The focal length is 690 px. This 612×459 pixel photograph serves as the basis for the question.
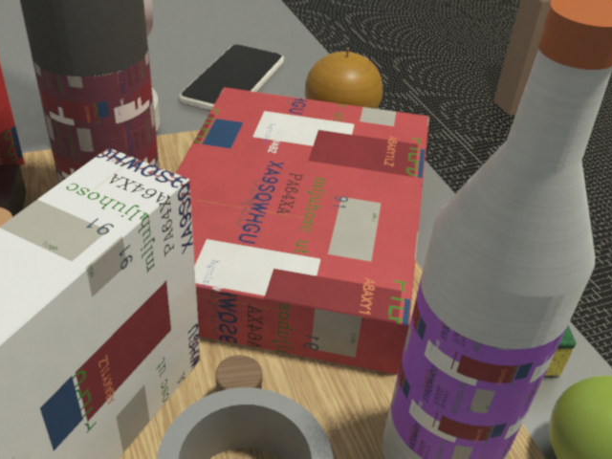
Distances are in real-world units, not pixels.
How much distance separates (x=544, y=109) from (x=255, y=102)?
1.414 feet

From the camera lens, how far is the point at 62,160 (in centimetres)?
55.3

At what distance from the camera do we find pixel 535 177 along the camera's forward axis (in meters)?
0.294

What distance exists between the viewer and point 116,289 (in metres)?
0.364

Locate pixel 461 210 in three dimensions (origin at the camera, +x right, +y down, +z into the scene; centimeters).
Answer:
(7.2, -0.9, 32.1)

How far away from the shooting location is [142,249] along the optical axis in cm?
37.4

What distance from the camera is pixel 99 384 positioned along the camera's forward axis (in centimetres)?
38.3

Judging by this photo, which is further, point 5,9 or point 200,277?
point 5,9

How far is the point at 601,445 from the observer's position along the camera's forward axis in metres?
0.407

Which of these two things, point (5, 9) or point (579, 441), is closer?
point (579, 441)

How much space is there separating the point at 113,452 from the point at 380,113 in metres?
0.403

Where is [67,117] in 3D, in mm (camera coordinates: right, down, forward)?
(-182, -86, 519)

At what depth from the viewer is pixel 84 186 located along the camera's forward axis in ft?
1.250

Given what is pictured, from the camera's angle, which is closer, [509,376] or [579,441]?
[509,376]

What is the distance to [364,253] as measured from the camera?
0.519 m

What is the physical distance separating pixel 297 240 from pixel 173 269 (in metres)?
0.135

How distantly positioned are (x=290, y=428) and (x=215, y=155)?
27.3 centimetres
